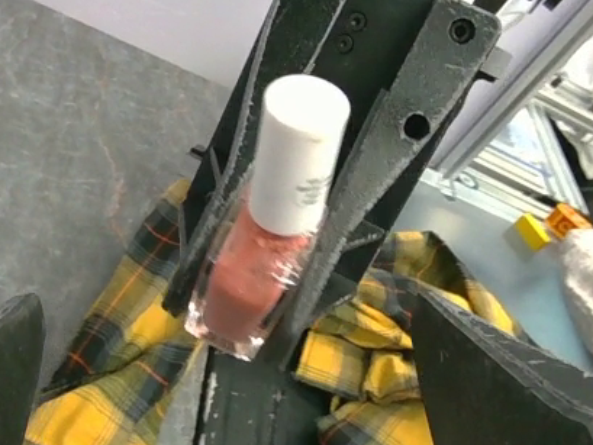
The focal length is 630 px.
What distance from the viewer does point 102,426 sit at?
0.388m

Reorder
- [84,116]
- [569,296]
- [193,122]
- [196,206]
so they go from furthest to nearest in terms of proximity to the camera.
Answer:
[569,296] > [193,122] > [84,116] > [196,206]

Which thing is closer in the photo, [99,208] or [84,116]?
[99,208]

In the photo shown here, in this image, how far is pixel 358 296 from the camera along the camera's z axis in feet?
1.769

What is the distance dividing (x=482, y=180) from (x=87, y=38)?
1.989 feet

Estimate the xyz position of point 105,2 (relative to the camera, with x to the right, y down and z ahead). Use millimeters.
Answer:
(-243, -279, 773)

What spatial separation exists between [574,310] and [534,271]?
83 mm

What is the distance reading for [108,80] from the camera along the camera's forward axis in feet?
2.304

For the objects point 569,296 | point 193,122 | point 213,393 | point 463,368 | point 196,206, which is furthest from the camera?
point 569,296

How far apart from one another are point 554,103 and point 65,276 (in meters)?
1.130

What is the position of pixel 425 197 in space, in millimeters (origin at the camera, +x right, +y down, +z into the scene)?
(172, -33, 870)

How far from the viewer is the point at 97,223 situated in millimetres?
561

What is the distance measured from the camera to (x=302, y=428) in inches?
20.66

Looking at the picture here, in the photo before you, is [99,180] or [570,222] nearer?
[99,180]

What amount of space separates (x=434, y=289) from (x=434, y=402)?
1.538ft

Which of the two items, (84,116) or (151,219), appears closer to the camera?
(151,219)

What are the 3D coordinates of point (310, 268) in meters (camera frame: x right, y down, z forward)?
(0.003, 0.012, 0.158)

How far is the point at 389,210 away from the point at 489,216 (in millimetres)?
743

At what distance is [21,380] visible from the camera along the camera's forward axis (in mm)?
125

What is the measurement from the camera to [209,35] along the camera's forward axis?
0.803 meters

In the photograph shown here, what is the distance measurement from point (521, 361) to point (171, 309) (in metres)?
0.084

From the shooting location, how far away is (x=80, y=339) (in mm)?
428

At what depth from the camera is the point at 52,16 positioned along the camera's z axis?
2.392 feet
